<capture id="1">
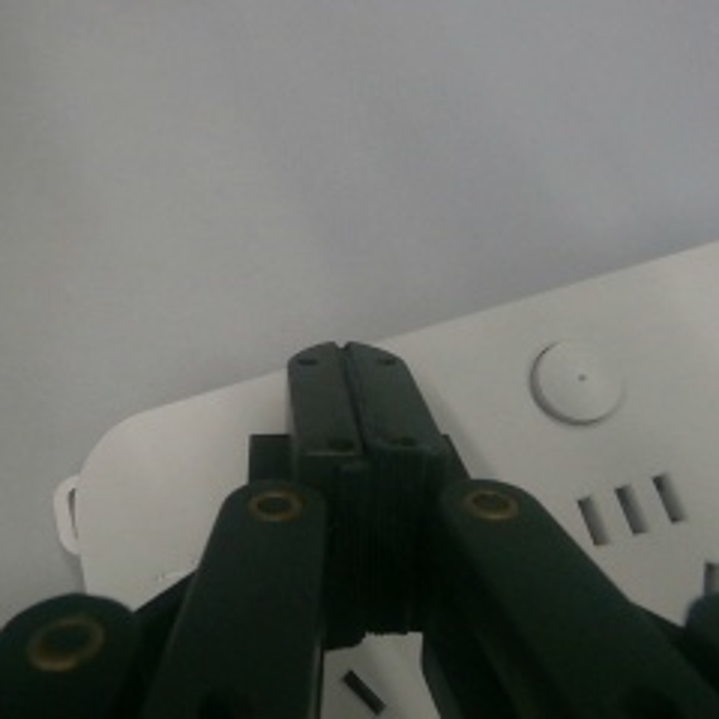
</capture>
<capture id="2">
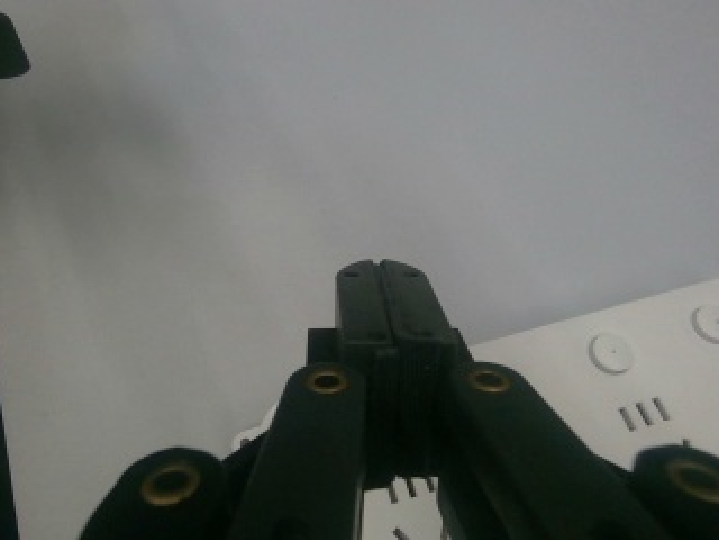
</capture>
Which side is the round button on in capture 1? Right.
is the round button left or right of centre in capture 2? Right.
